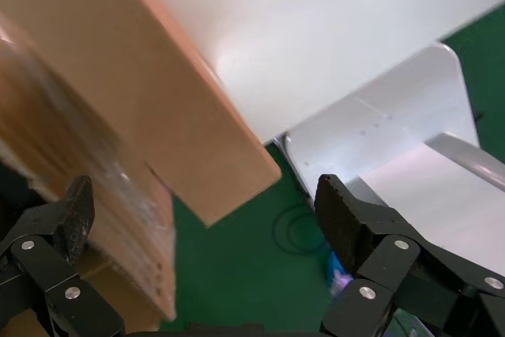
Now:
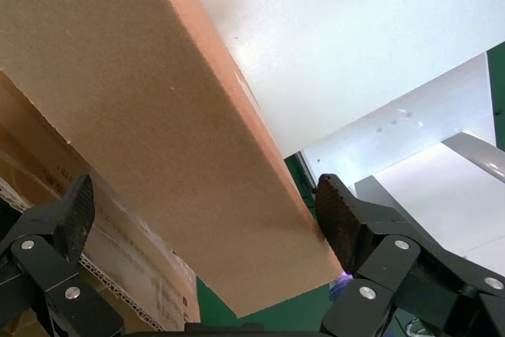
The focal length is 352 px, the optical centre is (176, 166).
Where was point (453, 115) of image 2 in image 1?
[433, 117]
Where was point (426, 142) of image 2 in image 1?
[410, 144]
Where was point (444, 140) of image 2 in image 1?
[426, 141]
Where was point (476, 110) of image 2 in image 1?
[455, 112]
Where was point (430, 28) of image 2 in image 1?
[372, 30]
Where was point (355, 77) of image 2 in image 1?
[312, 75]
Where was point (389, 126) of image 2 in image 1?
[373, 130]
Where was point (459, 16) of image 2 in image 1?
[396, 20]
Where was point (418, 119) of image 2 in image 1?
[401, 123]
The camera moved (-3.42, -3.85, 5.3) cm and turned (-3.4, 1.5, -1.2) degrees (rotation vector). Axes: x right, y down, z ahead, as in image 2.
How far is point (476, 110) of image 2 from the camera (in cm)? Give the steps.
In image 1: (455, 112)
Lens distortion: small
With the camera's turn undone = (455, 112) rotated by (3.4, -1.5, 1.2) degrees = (444, 97)
Shift in x = 444 - 476 = -32 px
Pixels from centre = 444 - 176 = 268 px
Depth = (focal length * move right - pixels from centre * move ahead) / shift = (352 * (-3.42) - 268 * 5.3) / (-32) = (-1203.84 - 1420.4) / (-32) = -2624.24 / (-32) = 82.0 cm
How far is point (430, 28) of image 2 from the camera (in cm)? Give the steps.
In image 1: (372, 30)
Lens distortion: small
With the camera's turn undone = (372, 30) rotated by (3.4, -1.5, 1.2) degrees = (368, 12)
Shift in x = 368 - 430 = -62 px
Pixels from centre = 368 - 176 = 192 px
Depth = (focal length * move right - pixels from centre * move ahead) / shift = (352 * (-3.42) - 192 * 5.3) / (-62) = (-1203.84 - 1017.6) / (-62) = -2221.44 / (-62) = 35.8 cm
